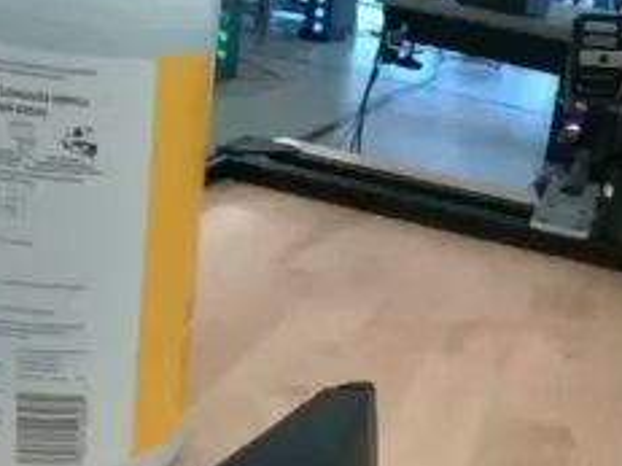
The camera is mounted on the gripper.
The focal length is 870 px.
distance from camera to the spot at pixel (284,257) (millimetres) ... 653
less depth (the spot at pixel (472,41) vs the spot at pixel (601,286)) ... spot at pixel (601,286)
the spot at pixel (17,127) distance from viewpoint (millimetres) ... 312
